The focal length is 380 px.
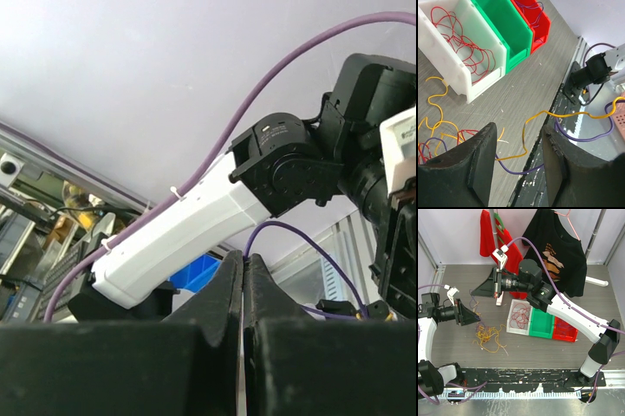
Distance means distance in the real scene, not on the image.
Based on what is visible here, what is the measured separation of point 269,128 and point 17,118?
0.52 m

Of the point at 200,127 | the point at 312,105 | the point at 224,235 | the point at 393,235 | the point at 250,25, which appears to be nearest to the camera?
the point at 393,235

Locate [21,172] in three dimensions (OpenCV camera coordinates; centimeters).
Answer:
(-32.9, -6.2, 70.6)

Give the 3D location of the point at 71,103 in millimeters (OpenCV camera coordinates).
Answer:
(-220, -170, 639)

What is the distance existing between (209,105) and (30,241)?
384.7cm

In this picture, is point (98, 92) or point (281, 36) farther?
point (98, 92)

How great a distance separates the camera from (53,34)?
56.1 cm

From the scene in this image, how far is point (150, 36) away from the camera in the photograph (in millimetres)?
545

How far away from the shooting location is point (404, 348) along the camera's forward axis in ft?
0.10

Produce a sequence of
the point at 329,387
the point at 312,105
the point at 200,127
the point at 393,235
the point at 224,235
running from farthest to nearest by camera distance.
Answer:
the point at 200,127 → the point at 312,105 → the point at 224,235 → the point at 393,235 → the point at 329,387

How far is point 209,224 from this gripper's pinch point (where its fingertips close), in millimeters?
183

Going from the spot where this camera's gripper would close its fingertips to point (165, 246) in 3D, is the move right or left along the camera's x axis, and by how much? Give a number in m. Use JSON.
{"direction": "left", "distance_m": 0.052}

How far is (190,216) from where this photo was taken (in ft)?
1.07

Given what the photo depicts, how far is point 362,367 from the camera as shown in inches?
1.19

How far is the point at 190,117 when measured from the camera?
628 millimetres

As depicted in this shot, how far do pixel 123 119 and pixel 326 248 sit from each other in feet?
1.51

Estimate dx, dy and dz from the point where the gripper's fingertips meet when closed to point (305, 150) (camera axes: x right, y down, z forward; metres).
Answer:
(0.063, -0.065, 0.141)

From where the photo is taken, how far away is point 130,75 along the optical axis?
591mm

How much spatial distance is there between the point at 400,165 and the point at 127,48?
0.46 meters

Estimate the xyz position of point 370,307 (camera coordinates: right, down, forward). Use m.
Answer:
(0.263, 0.161, 0.578)

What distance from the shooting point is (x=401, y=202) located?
232 mm

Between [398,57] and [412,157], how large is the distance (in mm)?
390

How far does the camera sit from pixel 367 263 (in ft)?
2.10

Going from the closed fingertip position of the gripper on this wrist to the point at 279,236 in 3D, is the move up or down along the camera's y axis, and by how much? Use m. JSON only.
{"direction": "down", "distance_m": 0.044}

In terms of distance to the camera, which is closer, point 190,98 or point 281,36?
point 281,36
